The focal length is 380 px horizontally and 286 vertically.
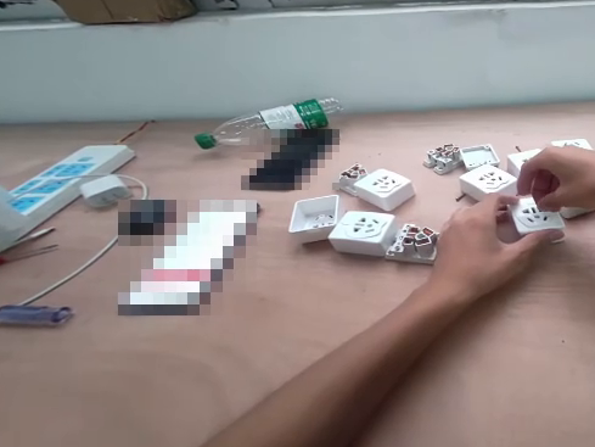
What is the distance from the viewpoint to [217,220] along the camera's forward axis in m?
0.518

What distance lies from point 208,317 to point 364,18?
0.556m

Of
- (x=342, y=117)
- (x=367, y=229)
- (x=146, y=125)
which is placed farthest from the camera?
(x=146, y=125)

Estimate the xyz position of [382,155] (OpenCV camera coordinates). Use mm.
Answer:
(112, -125, 559)

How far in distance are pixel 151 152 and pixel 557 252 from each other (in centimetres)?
67.5

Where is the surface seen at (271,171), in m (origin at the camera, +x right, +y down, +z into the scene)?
(-0.038, -0.100, 0.621)

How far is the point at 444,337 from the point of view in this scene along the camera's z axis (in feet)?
1.075

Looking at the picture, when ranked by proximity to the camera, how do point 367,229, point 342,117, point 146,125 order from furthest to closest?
point 146,125
point 342,117
point 367,229

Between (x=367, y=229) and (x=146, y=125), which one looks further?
(x=146, y=125)

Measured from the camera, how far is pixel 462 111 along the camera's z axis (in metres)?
0.617

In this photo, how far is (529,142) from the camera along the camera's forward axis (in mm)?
465

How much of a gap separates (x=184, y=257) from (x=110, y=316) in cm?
8.1

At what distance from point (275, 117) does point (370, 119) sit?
160 millimetres

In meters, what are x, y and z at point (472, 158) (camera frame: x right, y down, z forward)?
(0.209, -0.101, 0.450)

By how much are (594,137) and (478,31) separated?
293 millimetres

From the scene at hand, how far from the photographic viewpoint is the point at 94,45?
784 mm

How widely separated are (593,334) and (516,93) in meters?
0.522

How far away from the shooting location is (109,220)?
24.52 inches

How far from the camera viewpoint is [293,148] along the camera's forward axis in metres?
0.648

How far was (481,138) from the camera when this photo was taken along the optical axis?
0.521 metres

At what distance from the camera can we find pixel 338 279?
423 mm
